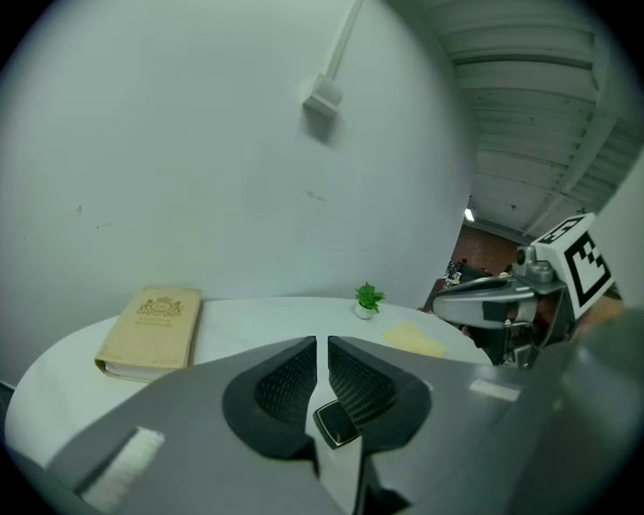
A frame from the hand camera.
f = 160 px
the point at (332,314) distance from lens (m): 0.478
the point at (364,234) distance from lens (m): 0.613
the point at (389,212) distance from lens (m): 0.657
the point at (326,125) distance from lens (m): 0.377
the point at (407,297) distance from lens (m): 1.128
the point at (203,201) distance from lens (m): 0.300
